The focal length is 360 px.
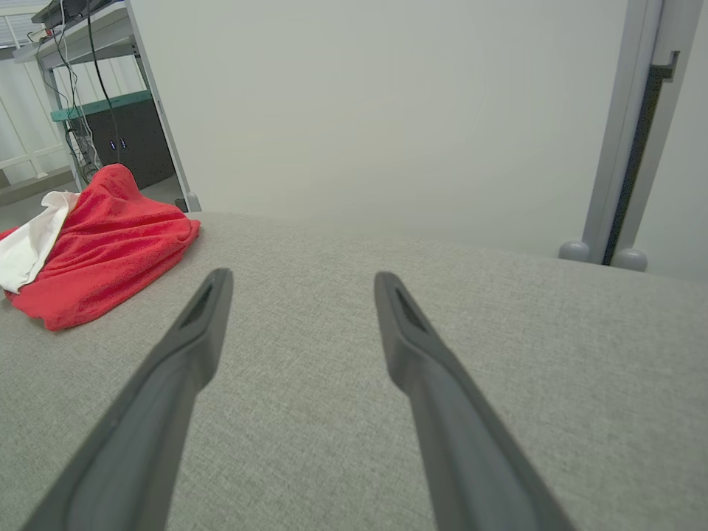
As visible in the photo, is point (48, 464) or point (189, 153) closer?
point (48, 464)

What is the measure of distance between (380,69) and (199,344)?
24.71 inches

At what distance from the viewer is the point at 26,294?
0.987 ft

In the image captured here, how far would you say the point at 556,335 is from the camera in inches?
9.75

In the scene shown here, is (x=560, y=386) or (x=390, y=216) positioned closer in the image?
(x=560, y=386)

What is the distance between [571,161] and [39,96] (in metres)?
3.01

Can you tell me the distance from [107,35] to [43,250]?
1.10m

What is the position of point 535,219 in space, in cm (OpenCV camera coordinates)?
(28.0, -7.2, 59.6)

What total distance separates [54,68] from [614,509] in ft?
7.25

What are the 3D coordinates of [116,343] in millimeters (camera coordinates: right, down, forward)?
(-197, 65, 276)

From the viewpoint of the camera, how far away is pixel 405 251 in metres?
0.38

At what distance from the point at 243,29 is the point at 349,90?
0.862 feet

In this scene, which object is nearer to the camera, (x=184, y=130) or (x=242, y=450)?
(x=242, y=450)

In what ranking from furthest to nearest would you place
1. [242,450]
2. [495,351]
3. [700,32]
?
[700,32]
[495,351]
[242,450]

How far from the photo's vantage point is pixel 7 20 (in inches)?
71.95

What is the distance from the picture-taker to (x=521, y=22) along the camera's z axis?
0.48m

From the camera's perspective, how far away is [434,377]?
0.247 feet

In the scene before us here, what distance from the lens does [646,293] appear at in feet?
0.96

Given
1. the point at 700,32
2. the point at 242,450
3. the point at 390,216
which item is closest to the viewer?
the point at 242,450

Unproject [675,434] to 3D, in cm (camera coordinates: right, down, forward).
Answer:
(15.2, 8.1, 18.4)

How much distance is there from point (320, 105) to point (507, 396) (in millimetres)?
624

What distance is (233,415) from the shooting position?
0.21 m

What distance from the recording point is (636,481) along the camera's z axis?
167mm
